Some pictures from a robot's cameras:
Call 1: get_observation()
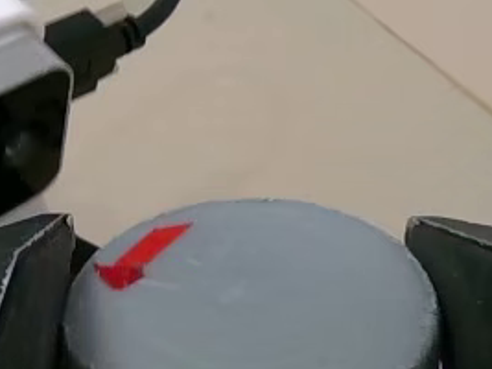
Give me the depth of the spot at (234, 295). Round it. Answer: 9 cm
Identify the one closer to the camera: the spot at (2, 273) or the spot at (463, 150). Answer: the spot at (2, 273)
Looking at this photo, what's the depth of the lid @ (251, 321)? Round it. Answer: 9 cm
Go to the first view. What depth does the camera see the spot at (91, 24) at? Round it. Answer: 16 cm
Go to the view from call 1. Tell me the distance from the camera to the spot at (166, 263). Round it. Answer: 10 cm
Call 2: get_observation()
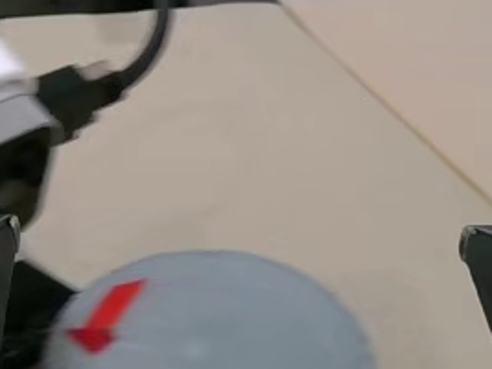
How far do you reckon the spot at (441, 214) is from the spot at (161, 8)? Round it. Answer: 27 cm
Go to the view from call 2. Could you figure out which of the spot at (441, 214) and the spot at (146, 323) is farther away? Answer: the spot at (441, 214)
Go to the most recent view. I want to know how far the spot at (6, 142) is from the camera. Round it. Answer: 14 cm
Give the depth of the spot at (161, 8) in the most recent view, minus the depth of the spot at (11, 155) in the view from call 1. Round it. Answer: 6 cm
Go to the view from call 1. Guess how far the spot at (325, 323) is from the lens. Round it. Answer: 9 cm
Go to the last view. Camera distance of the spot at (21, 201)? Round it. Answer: 16 cm
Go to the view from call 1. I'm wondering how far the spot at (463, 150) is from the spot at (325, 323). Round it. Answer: 36 cm
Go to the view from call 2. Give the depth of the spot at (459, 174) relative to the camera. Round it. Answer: 47 cm
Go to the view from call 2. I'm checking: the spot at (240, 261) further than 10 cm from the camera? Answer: yes
